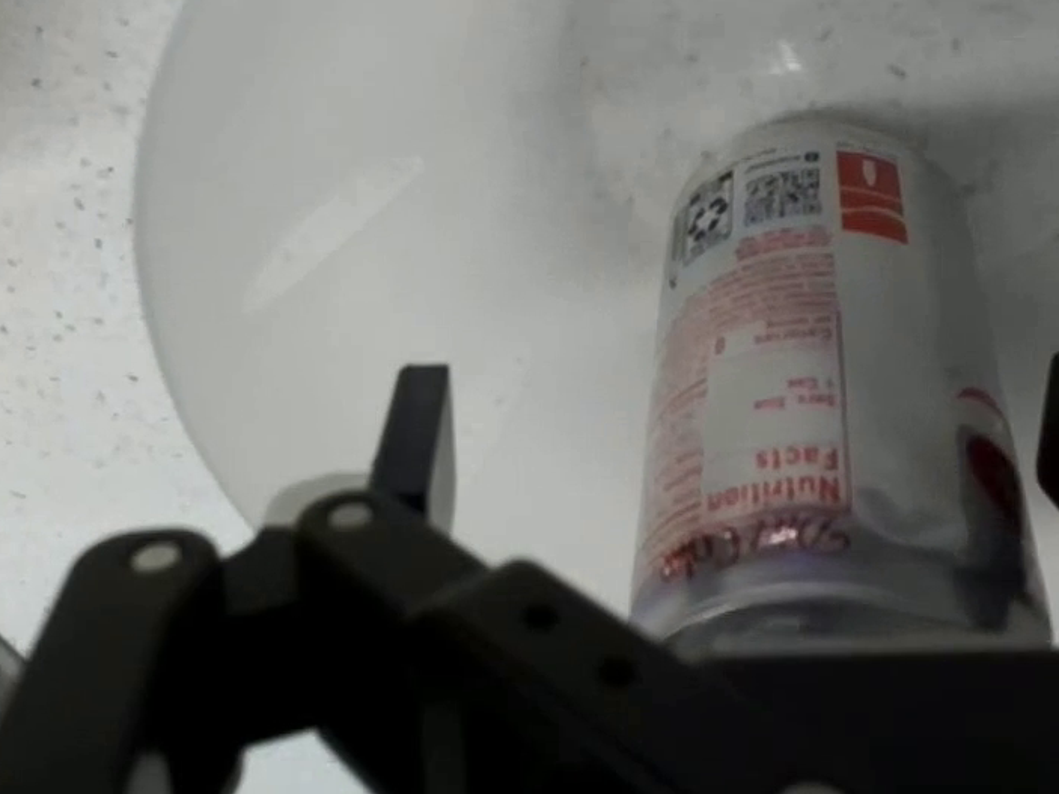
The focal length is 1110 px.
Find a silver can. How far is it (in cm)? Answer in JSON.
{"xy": [836, 537], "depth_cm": 13.9}
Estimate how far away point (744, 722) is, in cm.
7.8
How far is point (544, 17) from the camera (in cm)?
21.2
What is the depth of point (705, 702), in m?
0.081
